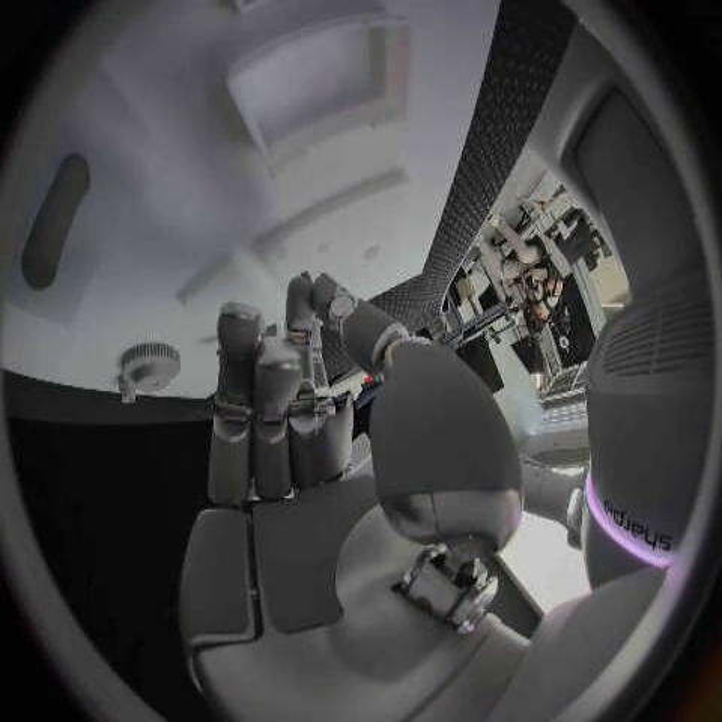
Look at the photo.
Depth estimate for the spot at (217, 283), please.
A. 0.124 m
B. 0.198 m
A.
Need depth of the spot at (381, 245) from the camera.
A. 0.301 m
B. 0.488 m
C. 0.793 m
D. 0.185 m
D.
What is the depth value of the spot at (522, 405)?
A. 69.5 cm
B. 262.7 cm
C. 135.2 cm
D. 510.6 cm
B.
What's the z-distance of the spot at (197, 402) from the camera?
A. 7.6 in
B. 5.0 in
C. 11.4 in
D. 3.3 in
C.
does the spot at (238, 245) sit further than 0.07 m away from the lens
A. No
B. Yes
B.
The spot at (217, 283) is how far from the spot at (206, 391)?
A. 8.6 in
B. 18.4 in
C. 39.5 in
A.
